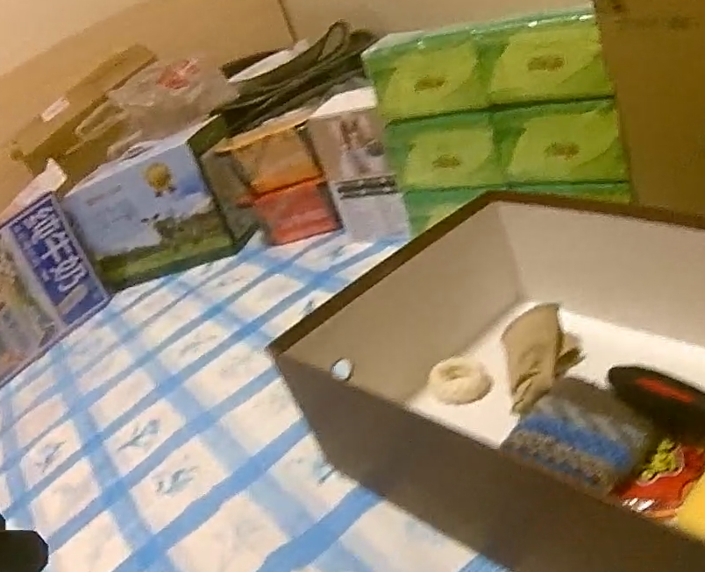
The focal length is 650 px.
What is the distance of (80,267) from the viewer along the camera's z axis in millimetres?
1063

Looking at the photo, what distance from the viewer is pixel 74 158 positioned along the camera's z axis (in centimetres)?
147.2

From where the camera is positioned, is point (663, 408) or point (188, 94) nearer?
point (663, 408)

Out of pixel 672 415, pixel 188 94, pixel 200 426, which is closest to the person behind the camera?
pixel 672 415

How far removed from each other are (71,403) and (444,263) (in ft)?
1.796

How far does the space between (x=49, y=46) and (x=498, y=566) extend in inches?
72.33

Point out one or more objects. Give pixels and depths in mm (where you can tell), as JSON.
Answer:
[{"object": "beige sock", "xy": [533, 349], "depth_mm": 489}, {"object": "cream hair tie", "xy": [459, 382]}, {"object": "brown box", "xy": [537, 516], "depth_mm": 289}]

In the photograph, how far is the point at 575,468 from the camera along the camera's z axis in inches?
14.90

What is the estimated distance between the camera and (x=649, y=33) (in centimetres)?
46.4

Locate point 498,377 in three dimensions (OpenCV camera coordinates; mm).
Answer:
(119, 74, 523)

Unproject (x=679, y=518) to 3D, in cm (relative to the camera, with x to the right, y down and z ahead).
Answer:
(17.7, 12.3, 31.0)

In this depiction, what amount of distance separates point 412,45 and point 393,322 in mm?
313

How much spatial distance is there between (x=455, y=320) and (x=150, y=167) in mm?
635

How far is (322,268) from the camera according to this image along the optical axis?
0.842m

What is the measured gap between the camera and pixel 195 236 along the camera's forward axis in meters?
1.034

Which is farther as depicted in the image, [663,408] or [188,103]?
[188,103]

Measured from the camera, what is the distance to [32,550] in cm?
24.2

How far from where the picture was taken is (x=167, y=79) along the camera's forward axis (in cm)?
149.2
